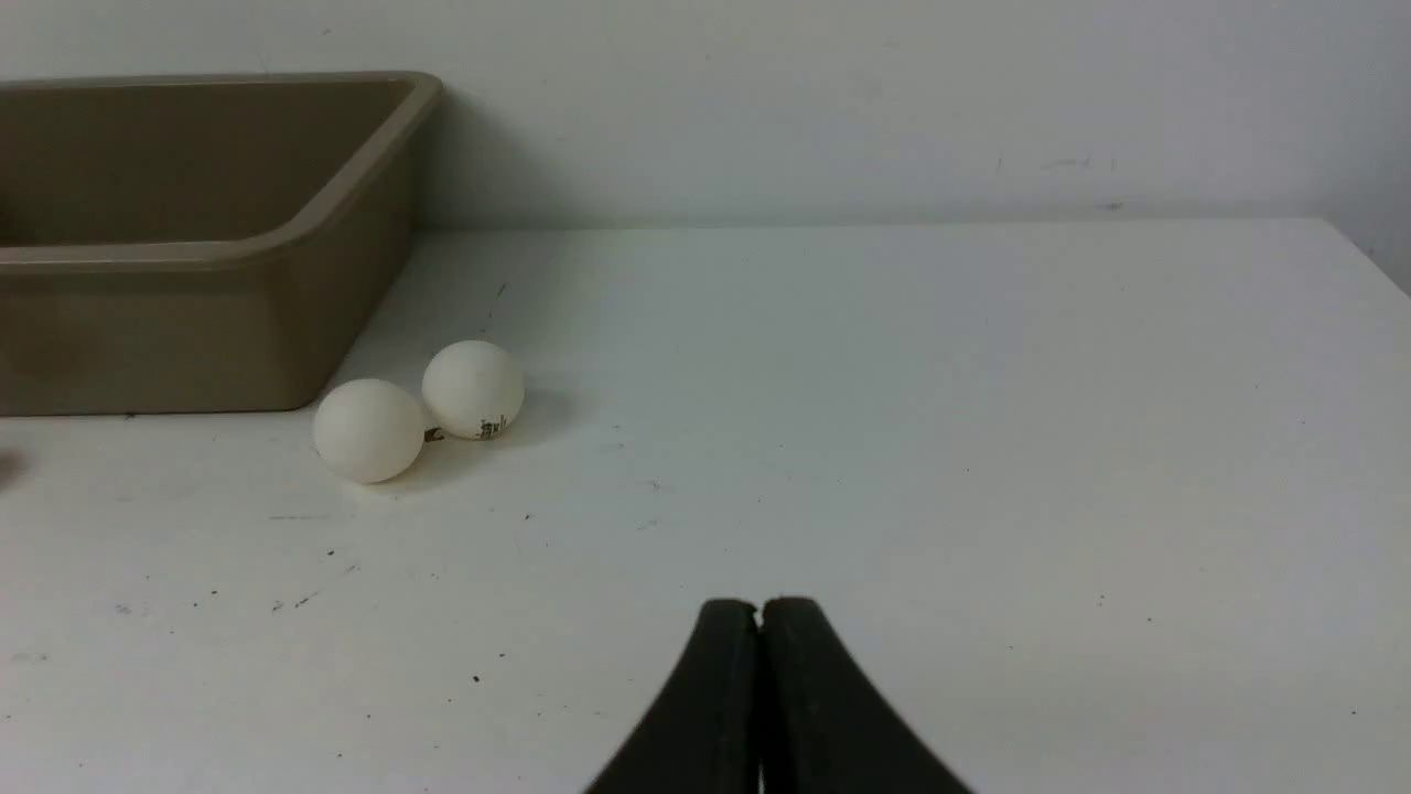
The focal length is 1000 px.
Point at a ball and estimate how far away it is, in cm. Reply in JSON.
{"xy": [472, 382], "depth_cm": 39.8}
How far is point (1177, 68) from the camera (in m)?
0.53
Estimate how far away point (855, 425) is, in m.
0.42
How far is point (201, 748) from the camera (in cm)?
29.8
